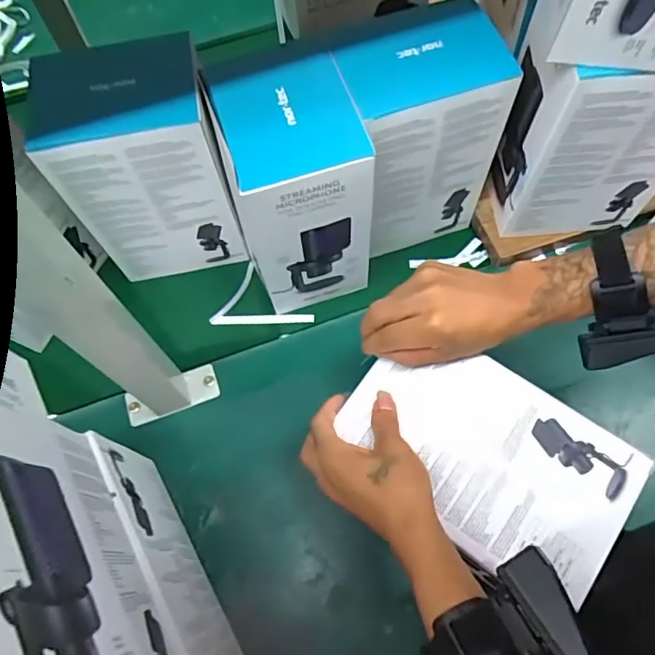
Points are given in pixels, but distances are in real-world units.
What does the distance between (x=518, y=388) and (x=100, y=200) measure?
0.424 m

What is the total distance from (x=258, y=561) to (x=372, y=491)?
202mm

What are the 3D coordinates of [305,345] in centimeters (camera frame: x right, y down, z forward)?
(-2.5, 2.0, 60.4)

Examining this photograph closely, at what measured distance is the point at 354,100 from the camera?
0.451 meters

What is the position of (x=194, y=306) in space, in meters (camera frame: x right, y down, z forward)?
(-0.177, -0.028, 0.704)

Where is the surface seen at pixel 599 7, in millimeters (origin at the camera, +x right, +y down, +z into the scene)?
(186, -219, 363)

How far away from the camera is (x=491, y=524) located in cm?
41.5

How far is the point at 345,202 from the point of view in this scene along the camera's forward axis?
47.1 centimetres

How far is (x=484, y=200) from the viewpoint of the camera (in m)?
0.643

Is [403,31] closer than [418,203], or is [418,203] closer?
[403,31]

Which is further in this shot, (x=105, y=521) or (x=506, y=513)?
(x=506, y=513)

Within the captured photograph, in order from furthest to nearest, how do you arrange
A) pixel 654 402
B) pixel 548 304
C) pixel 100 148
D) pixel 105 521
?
pixel 654 402 > pixel 100 148 > pixel 548 304 > pixel 105 521

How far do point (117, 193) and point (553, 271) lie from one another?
15.62 inches

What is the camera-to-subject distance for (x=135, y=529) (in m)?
0.394

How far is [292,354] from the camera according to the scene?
60.0 centimetres

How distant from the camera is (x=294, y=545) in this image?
0.519 meters

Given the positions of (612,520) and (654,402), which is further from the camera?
(654,402)

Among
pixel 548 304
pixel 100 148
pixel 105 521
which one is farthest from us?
pixel 100 148

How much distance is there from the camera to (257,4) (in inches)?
32.38

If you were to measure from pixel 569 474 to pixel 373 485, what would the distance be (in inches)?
6.61

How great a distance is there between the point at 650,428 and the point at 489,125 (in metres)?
0.361

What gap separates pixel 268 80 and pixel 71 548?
39.1 centimetres

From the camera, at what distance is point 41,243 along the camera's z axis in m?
0.798
